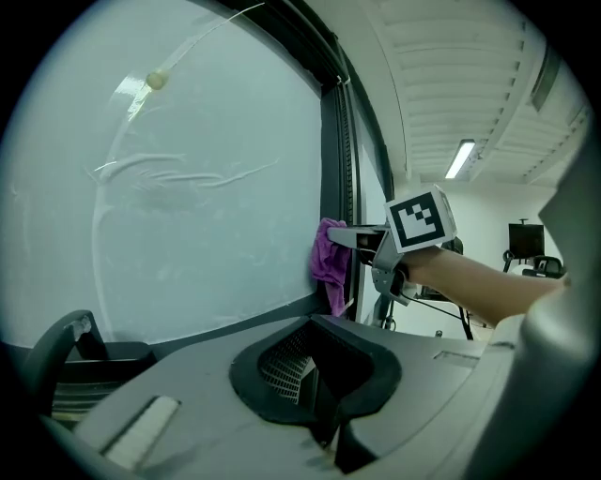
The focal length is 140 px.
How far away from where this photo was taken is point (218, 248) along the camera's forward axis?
16.7 cm

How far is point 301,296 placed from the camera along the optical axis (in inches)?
12.04

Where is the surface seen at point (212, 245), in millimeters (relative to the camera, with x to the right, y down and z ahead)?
(-113, 6, 162)

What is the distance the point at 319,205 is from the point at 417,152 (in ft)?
9.426

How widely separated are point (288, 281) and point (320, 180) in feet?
0.892

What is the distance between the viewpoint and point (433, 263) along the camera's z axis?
0.140 metres

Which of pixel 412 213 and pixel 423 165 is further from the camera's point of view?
pixel 423 165

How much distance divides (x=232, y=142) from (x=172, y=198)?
0.119m

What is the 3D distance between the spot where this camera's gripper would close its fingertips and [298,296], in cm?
19.8

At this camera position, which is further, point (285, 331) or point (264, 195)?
point (264, 195)

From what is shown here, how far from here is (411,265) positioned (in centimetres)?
16.1

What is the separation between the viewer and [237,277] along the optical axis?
0.188 metres

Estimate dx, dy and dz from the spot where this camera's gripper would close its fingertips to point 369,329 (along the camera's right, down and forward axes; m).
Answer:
(0.035, 0.004, -0.033)

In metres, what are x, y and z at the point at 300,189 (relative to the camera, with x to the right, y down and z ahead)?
(-0.005, -0.110, 0.297)

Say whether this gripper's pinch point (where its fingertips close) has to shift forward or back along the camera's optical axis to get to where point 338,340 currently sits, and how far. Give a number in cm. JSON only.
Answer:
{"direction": "back", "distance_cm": 3.9}

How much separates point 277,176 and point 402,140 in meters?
2.252

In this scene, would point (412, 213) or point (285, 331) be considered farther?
point (412, 213)

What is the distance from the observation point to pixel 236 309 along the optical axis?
184mm

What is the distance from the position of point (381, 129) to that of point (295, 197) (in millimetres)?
2058

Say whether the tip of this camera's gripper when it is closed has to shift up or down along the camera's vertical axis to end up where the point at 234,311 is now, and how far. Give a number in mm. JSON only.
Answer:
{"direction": "down", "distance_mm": 50}

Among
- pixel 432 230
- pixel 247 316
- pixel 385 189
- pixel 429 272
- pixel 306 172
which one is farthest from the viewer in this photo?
pixel 385 189

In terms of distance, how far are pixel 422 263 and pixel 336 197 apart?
0.809 feet

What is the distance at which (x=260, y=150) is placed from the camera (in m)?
0.213

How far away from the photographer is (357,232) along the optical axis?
0.203 meters

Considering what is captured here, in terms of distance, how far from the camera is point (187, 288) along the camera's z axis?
0.442ft

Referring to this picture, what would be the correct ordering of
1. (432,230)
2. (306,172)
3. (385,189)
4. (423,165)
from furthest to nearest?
(423,165) > (385,189) > (306,172) > (432,230)

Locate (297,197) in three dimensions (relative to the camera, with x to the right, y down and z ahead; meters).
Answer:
(-0.011, -0.091, 0.290)
